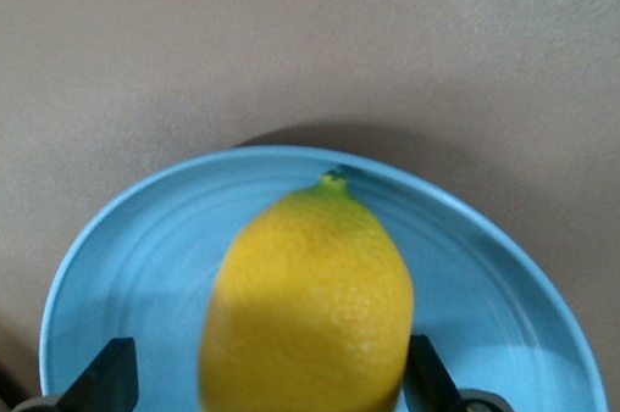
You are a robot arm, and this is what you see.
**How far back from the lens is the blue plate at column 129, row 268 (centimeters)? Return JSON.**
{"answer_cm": 18.9}

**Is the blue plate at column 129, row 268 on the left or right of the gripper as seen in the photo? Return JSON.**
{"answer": "left"}

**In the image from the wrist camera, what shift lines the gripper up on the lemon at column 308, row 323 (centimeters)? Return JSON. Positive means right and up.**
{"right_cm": 1.2, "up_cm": 2.6}

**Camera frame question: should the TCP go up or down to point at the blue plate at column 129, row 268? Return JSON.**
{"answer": "up"}

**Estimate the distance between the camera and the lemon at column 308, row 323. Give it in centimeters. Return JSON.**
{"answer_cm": 12.0}

